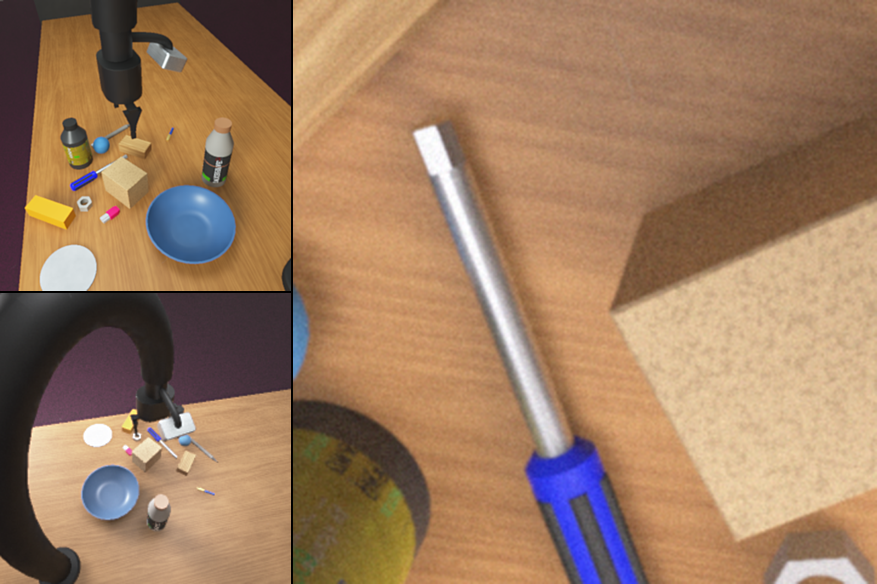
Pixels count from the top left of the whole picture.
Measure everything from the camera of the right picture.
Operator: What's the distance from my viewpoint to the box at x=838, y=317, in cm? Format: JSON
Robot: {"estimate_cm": 21.0}
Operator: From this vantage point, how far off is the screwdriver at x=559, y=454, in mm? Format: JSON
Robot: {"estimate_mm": 283}
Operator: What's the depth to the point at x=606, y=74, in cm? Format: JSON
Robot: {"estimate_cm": 26.3}
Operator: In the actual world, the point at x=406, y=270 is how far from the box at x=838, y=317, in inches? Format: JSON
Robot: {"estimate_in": 4.6}
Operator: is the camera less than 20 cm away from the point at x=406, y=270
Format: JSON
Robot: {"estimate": false}
